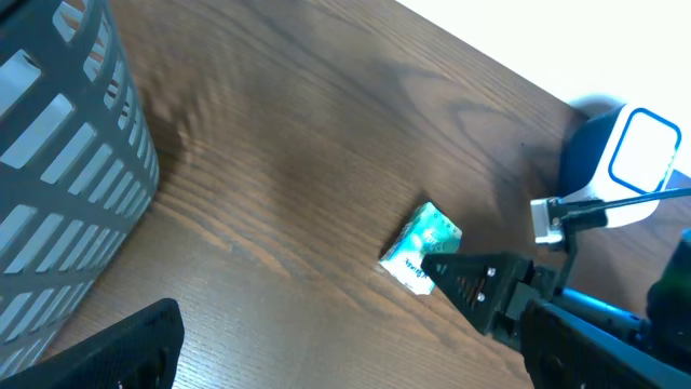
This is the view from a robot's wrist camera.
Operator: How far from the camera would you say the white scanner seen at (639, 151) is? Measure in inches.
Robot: Depth: 14.7in.
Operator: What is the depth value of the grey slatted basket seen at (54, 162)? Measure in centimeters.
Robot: Close to 17.3cm.
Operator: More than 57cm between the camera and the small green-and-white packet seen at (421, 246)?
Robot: nope
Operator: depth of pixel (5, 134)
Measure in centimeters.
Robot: Roughly 13.5cm.
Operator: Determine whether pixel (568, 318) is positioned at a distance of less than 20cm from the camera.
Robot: yep
